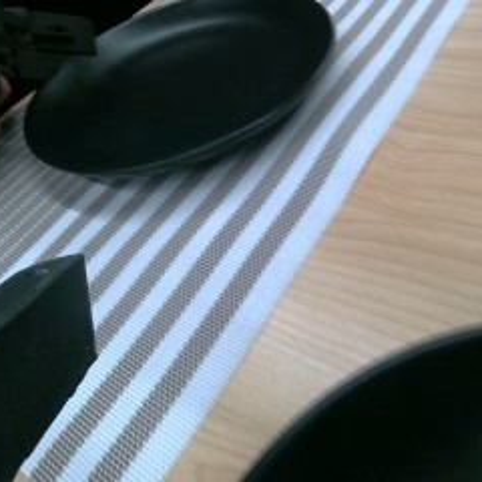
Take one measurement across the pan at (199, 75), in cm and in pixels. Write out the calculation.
Actual size: about 20.1 cm
Opposite edges: (24, 123), (330, 47)
Size in pixels = sqrt((330 - 24)^2 + (123 - 47)^2) = 315 px
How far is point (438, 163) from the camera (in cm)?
21.6
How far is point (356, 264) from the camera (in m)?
0.190
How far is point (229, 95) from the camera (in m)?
0.288
